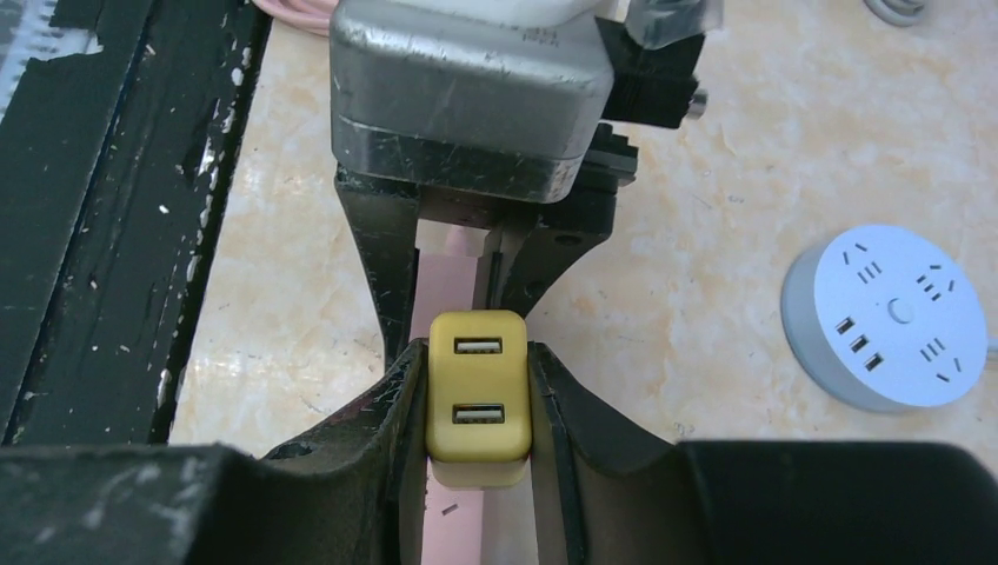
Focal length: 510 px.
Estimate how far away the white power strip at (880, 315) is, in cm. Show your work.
Actual size ≈ 10.4 cm
Edges: (841, 233), (925, 406)
Size in pixels = √((925 - 841)² + (406 - 233)²) = 192 px
Depth = focal length × actual size / size in pixels = 510 × 10.4 / 192 = 27.6 cm
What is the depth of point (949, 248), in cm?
34.1
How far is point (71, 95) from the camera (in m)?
0.29
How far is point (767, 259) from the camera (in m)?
0.32
